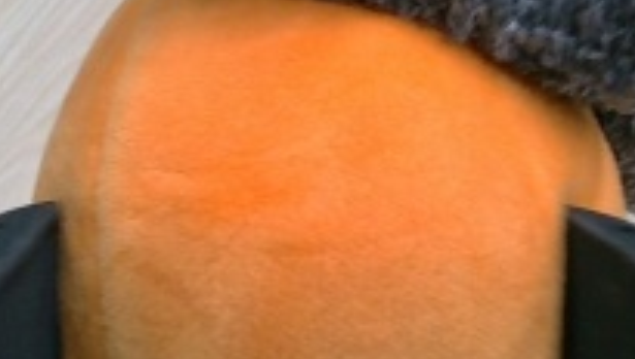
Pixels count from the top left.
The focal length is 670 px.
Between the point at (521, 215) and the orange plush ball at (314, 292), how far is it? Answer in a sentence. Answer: It comes to 2.8 cm.
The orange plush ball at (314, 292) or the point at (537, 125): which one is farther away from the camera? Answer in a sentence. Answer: The point at (537, 125) is farther.
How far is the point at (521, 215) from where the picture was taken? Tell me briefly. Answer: Looks like 8.6 cm.
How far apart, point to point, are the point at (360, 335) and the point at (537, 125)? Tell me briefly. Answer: 4.1 cm or so.
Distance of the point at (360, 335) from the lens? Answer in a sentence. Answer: It's 7.8 cm away.
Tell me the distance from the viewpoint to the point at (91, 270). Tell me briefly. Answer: 7.9 cm or so.
